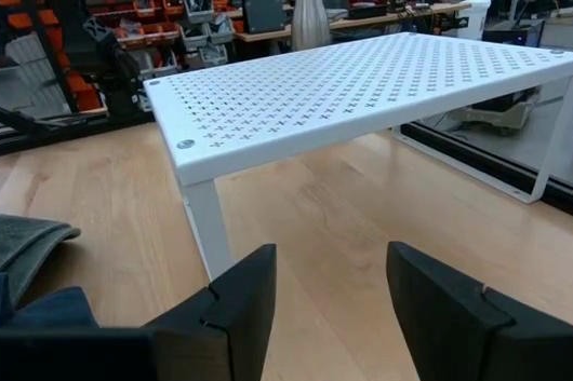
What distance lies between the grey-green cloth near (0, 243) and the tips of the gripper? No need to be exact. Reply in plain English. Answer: The separation between the fingertips and the grey-green cloth near (0, 243) measures 299 mm.
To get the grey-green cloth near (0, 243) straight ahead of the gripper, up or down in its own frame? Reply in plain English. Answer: For pointing at the grey-green cloth near (0, 243), the required vertical shift in the gripper's frame is down.
